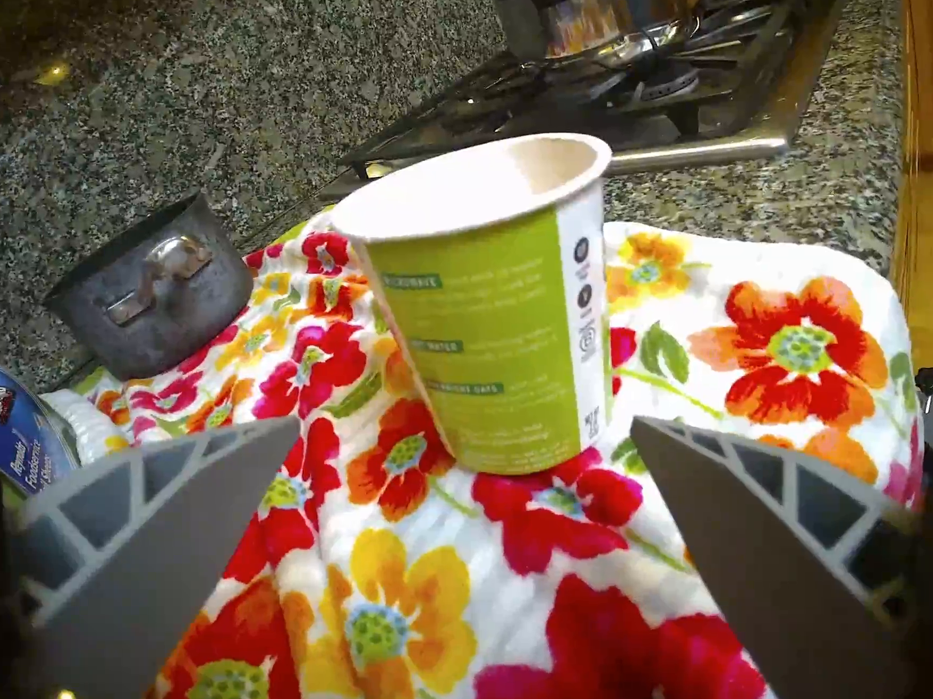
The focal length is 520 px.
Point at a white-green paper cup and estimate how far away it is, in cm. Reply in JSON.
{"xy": [489, 299], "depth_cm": 13.4}
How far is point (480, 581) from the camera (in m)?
0.152
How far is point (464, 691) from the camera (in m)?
0.125
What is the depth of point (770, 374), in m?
0.169
